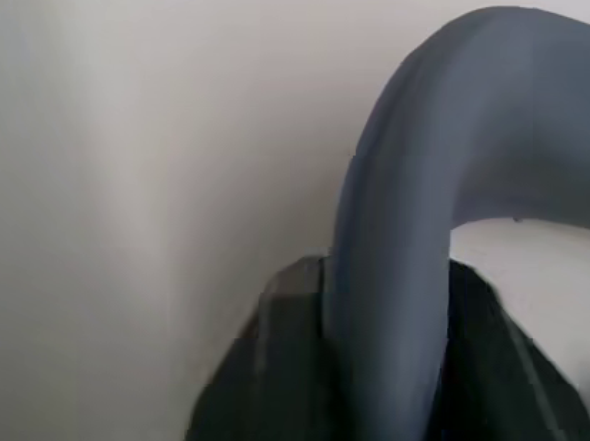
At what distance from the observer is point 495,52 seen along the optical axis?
0.265ft

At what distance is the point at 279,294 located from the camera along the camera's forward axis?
0.074m

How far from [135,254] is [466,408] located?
3.34 inches

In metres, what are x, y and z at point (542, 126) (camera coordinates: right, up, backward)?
(0.044, 0.017, -0.096)

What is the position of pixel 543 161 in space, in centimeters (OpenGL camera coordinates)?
(4.7, 1.1, -10.4)

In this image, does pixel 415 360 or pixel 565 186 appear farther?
pixel 565 186

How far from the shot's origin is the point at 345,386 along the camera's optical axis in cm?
6.2

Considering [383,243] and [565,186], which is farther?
[565,186]

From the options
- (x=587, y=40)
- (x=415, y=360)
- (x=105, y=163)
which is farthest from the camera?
(x=105, y=163)

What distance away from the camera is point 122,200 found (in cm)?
12.7

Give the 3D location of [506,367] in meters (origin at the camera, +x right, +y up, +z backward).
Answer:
(0.023, -0.016, -0.059)

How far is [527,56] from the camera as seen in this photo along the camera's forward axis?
3.39 inches

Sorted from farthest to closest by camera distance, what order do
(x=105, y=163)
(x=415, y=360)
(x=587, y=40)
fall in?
(x=105, y=163) → (x=587, y=40) → (x=415, y=360)

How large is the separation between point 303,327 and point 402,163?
23 mm

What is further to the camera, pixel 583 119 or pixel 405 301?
pixel 583 119

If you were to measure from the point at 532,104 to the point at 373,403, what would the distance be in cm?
5.9

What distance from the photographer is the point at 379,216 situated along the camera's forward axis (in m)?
0.065

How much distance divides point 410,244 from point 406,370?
0.55 inches

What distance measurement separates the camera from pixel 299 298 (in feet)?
0.235

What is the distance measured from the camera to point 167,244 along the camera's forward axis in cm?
12.6

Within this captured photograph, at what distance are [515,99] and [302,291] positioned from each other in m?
0.048

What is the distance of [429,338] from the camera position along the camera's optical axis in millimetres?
63

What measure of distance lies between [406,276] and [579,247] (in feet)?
0.302
